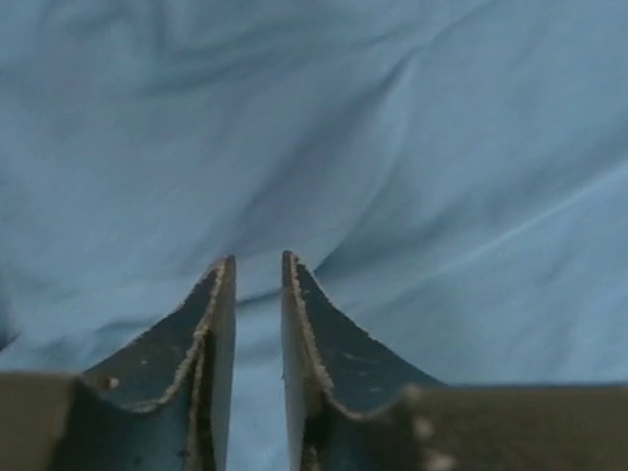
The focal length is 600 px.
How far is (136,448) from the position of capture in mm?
48

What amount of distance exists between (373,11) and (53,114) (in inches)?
5.81

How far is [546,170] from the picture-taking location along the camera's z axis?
11.22 inches

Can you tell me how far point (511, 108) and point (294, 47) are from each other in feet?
0.34

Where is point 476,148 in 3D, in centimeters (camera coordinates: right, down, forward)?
(7.4, -4.0, 27.8)

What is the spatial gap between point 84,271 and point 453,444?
0.851 ft

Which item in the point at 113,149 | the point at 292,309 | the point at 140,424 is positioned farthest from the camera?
the point at 113,149

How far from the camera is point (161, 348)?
0.285 ft

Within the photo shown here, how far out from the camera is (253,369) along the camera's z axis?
288mm

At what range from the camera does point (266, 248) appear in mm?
276

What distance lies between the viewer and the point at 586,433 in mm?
34

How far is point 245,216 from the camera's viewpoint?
0.27 m

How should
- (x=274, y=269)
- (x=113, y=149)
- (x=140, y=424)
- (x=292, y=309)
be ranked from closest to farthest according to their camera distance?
1. (x=140, y=424)
2. (x=292, y=309)
3. (x=113, y=149)
4. (x=274, y=269)

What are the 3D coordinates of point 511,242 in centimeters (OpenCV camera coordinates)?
(9.3, 0.3, 29.1)

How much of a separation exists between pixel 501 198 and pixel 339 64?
0.321 feet

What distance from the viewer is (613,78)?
27.9 cm

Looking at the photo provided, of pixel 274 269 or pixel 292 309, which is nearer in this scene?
pixel 292 309

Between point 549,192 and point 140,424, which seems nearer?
point 140,424

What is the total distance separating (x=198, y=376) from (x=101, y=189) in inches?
8.00

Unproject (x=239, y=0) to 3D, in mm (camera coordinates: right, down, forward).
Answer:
(-32, -102, 250)

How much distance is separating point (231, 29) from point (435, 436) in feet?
0.80

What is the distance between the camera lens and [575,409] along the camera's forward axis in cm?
3.5

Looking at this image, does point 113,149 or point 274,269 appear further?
point 274,269
